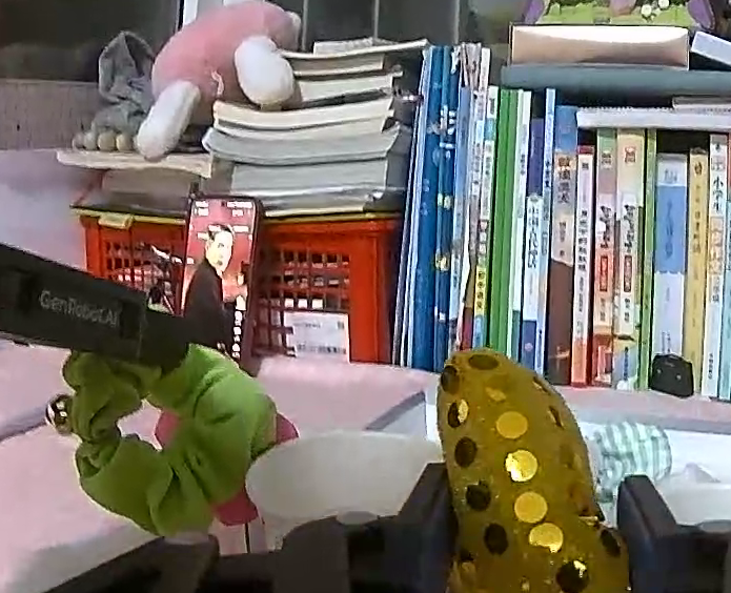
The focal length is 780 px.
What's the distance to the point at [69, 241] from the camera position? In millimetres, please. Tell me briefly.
That's 836 millimeters.
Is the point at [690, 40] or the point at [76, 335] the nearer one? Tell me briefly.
The closer one is the point at [76, 335].
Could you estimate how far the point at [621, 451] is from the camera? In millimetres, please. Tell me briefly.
Somewhere near 368 millimeters.
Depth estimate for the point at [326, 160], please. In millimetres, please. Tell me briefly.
Roughly 689 millimeters from the viewpoint.
